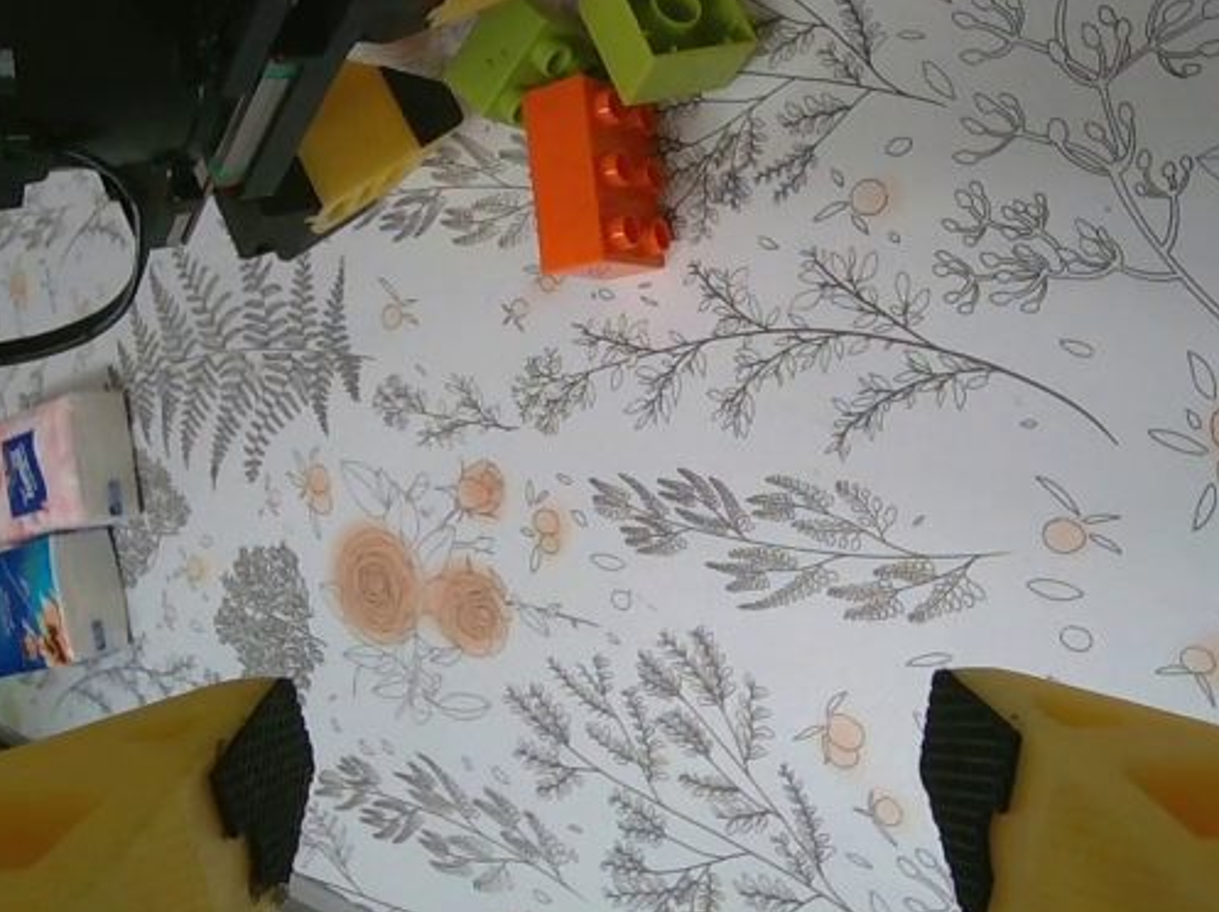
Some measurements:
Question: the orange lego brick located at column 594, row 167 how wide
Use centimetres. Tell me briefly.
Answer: About 3 cm across.

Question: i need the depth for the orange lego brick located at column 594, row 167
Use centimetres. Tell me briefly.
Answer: Close to 24 cm.

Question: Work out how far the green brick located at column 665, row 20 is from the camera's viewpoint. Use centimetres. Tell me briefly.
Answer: 23 cm, roughly.

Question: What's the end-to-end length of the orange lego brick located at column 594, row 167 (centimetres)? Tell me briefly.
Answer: It's 5 cm long.

